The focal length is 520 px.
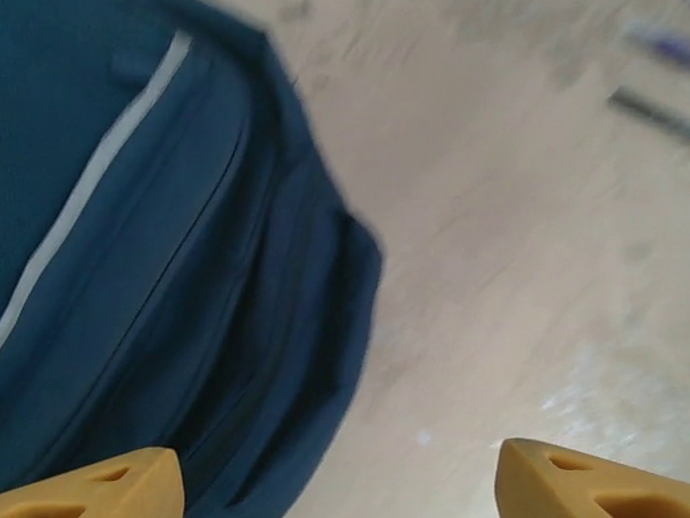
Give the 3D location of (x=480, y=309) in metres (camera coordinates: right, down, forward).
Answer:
(0.082, 0.031, 0.318)

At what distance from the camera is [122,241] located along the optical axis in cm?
20.6

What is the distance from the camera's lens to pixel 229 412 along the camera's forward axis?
0.674 ft

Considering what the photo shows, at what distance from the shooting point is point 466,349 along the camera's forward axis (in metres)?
0.305

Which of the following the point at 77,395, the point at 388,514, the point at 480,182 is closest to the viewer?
the point at 77,395

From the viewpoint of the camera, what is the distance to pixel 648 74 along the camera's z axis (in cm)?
45.6

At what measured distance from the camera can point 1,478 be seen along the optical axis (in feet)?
0.563

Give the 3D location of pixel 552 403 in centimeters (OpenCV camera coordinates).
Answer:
(12.0, 8.4, 30.0)

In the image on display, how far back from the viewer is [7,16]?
0.227 m

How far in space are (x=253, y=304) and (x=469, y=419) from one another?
0.470 feet

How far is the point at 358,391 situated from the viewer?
281 millimetres

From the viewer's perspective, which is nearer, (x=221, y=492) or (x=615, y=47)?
(x=221, y=492)

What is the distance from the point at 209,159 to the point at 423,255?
0.499 ft

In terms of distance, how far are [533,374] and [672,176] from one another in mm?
215

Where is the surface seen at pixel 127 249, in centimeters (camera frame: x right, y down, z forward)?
(-8.7, -0.4, 20.6)

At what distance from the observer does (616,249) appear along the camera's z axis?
1.181 feet

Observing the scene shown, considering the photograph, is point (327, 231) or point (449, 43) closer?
point (327, 231)

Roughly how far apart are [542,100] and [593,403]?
23.6 cm

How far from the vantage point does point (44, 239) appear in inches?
7.91

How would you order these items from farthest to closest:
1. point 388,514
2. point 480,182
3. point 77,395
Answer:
point 480,182 → point 388,514 → point 77,395

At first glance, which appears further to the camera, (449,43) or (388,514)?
(449,43)

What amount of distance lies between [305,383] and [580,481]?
157mm

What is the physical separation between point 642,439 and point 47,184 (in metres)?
0.337
